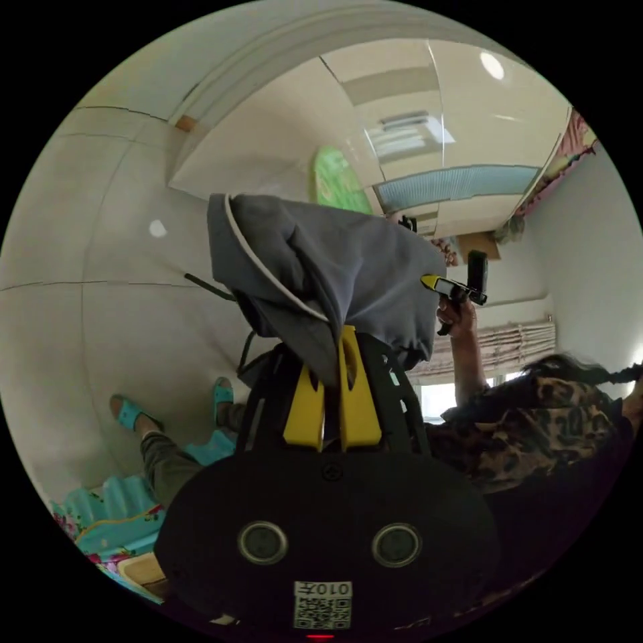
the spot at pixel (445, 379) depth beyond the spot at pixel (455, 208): 0.78 m
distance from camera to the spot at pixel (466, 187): 0.91 m
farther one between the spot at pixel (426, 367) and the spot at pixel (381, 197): the spot at pixel (426, 367)
